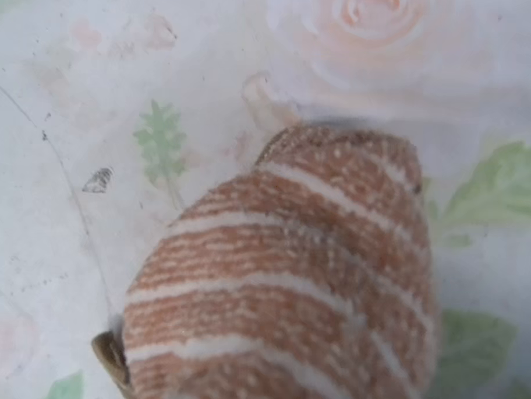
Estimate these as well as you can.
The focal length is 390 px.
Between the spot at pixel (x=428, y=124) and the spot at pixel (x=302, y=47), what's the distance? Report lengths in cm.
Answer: Approximately 6 cm
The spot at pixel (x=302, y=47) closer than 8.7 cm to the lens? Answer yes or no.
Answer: No
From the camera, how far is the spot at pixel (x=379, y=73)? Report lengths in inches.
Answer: Approximately 7 in
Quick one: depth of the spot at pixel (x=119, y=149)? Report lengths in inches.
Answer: Approximately 6 in
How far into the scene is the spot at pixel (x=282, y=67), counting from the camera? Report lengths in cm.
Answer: Approximately 18 cm
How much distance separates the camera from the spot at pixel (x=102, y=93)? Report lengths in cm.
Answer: Approximately 17 cm
